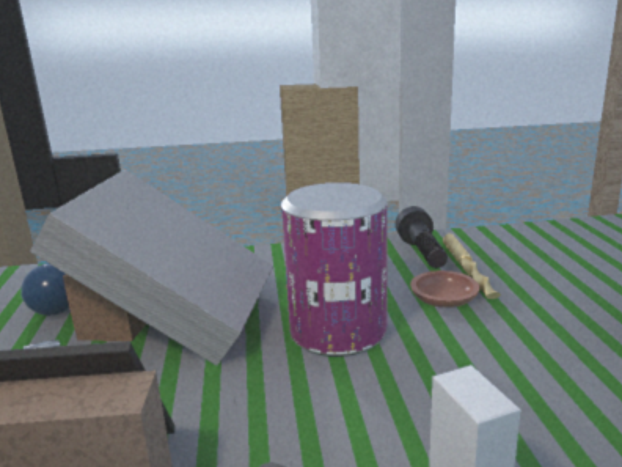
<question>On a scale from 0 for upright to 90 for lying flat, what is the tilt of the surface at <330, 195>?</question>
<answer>90°</answer>
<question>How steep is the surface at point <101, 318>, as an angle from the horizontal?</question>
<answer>90°</answer>
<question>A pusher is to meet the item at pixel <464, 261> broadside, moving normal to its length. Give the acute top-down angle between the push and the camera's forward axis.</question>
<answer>86°</answer>
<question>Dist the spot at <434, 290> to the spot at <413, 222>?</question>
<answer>10.7 centimeters</answer>
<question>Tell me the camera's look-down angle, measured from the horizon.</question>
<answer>21°</answer>
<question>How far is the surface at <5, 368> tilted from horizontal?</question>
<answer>61°</answer>
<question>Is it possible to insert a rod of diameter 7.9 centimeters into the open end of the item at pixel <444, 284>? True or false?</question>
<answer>false</answer>
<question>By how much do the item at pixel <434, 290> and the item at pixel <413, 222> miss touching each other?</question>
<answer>0.7 centimeters</answer>
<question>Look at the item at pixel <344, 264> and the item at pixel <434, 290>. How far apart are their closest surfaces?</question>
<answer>4.1 centimeters</answer>
